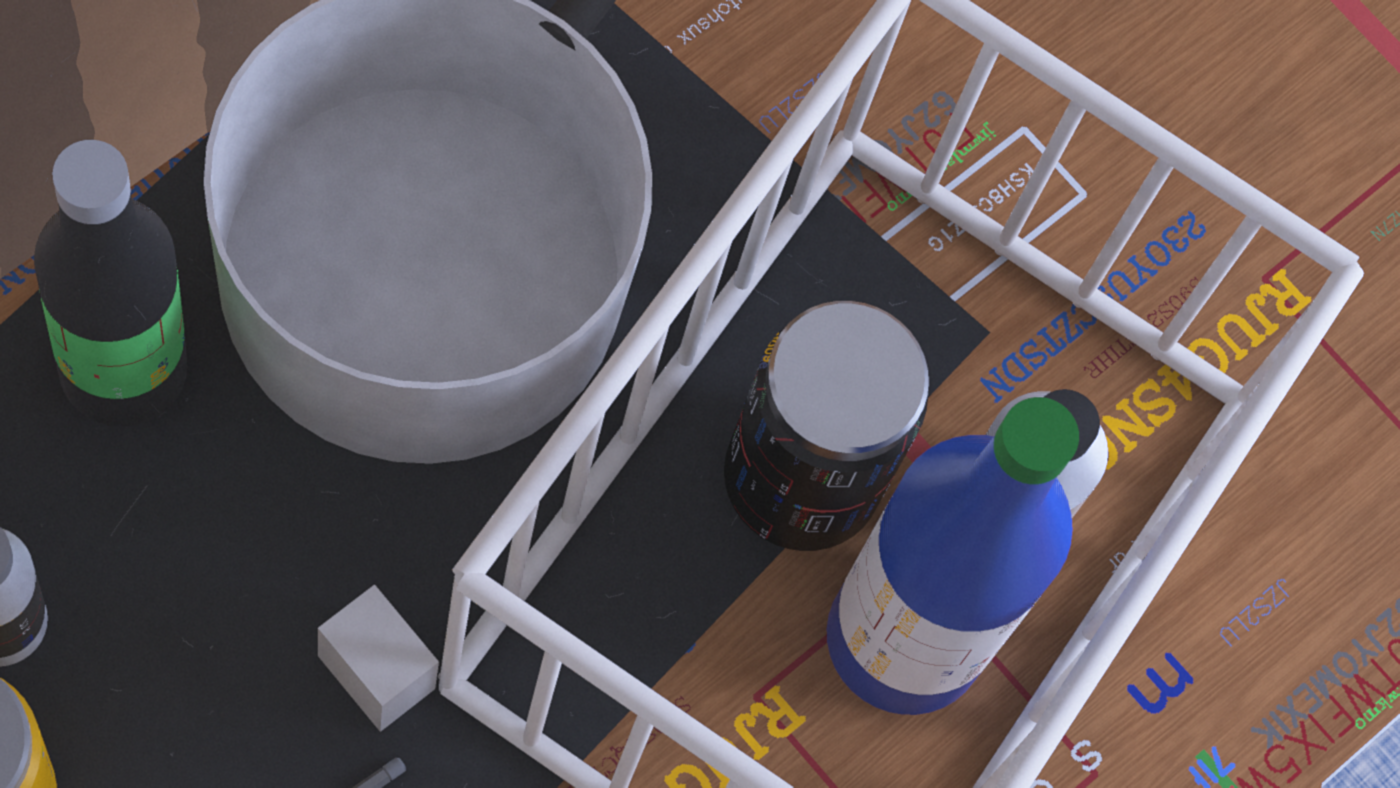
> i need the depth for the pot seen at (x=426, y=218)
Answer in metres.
1.56
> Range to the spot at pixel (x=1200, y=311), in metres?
1.59
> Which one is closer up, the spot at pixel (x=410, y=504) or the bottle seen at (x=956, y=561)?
bottle seen at (x=956, y=561)
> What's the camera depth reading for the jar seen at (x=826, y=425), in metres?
1.39
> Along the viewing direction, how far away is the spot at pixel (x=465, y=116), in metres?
1.58
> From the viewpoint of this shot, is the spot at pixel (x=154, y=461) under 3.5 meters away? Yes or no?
yes
